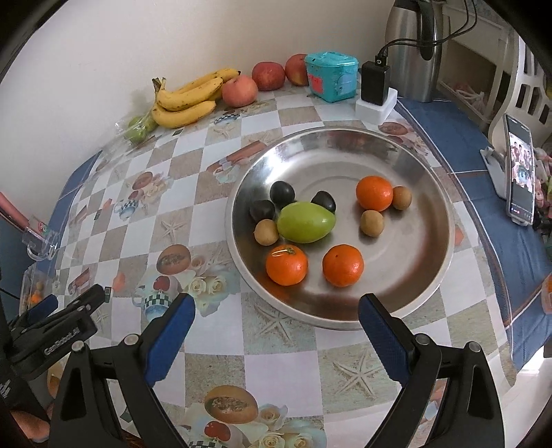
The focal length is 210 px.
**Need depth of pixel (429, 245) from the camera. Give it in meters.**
I'd say 0.173 m.

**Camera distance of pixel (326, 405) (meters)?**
Looks like 0.136 m.

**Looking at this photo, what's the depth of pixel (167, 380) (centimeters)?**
16.9 cm or so.

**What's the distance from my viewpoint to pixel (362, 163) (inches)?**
It's 9.6 in away.

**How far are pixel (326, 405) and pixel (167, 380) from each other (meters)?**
I get 0.166 m.

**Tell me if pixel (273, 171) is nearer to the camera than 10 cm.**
no

